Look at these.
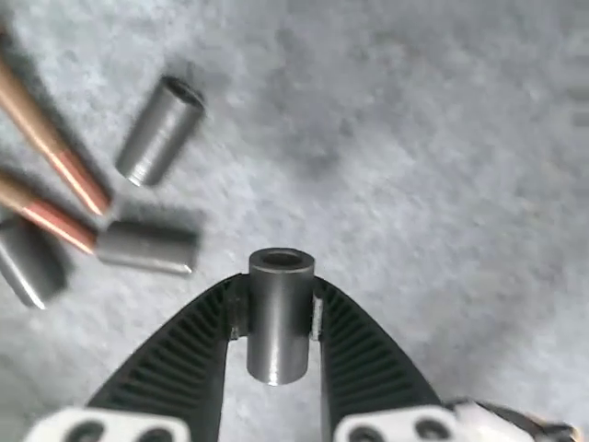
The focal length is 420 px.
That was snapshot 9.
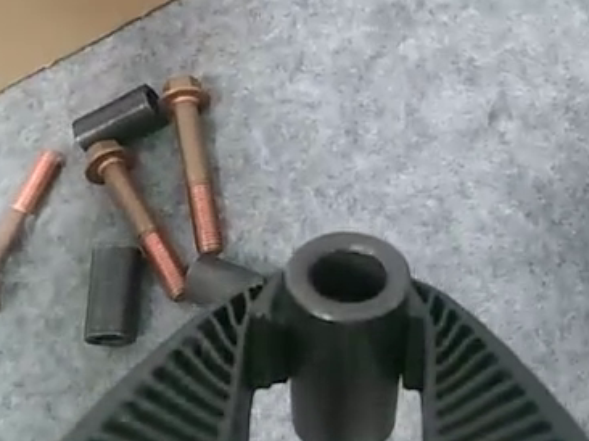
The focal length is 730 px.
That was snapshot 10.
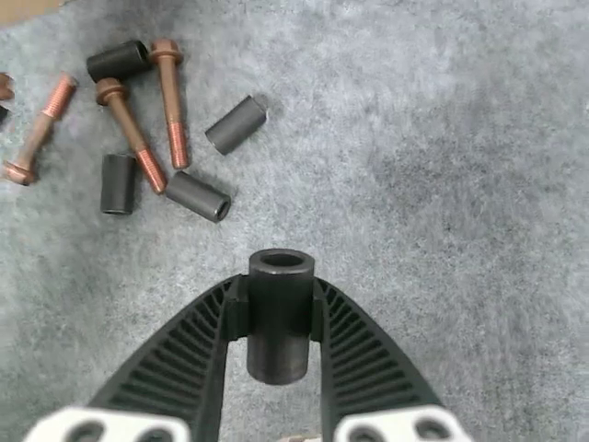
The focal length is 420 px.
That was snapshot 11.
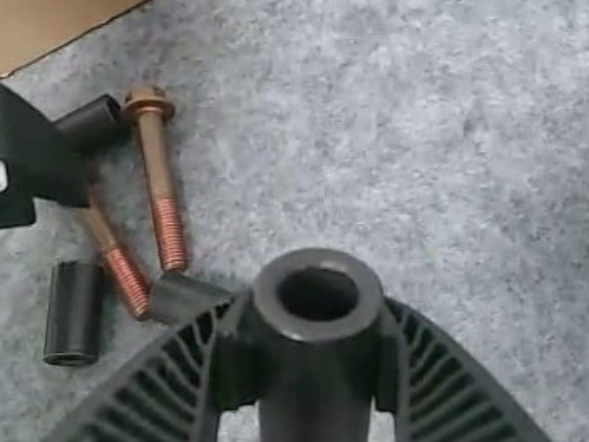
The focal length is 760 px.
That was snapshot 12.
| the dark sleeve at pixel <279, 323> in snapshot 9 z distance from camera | 11.8 centimeters |
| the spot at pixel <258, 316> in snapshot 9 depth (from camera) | 11.9 centimeters |
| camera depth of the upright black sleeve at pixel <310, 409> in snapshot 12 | 12.2 centimeters |
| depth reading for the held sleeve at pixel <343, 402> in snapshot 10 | 12.6 centimeters |
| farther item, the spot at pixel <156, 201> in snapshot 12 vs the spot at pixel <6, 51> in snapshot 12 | The spot at pixel <6, 51> in snapshot 12 |
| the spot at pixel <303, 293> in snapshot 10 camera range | 11.6 centimeters |
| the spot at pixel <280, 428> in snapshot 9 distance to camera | 22.5 centimeters |
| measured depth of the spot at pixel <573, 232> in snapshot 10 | 23.0 centimeters |
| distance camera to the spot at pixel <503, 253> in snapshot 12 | 23.7 centimeters |
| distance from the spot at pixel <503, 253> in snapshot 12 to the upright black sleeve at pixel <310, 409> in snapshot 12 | 13.3 centimeters |
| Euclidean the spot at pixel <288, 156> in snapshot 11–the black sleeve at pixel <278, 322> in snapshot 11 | 13.8 centimeters |
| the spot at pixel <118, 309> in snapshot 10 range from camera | 26.9 centimeters |
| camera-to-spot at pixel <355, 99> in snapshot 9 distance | 14.1 centimeters |
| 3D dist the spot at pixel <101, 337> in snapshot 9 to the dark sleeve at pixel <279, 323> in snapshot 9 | 11.6 centimeters |
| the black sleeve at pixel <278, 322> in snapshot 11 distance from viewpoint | 12.2 centimeters |
